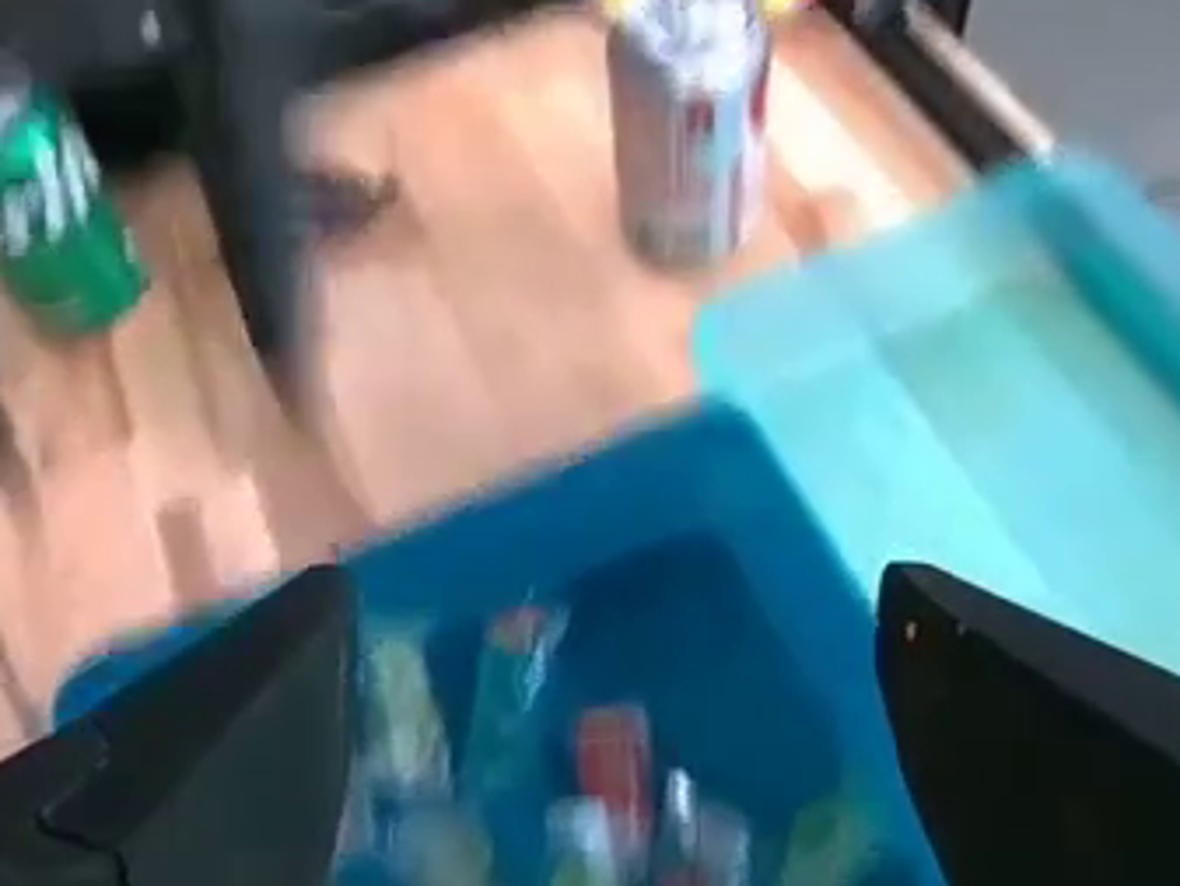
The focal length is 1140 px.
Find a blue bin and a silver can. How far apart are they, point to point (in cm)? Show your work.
Blue bin: at (656, 537), depth ≈ 45.0 cm
Silver can: at (688, 43), depth ≈ 43.1 cm
Gap in the image plane ≈ 19.0 cm
Depth gap = 45.0 - 43.1 = 1.9 cm
Straight-line distance = sqrt(gap in the image plane^2 + depth gap^2) = sqrt(19.0^2 + 1.9^2) = 19.1 cm
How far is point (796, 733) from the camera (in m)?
0.40
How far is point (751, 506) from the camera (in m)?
0.42
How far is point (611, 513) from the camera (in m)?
0.43
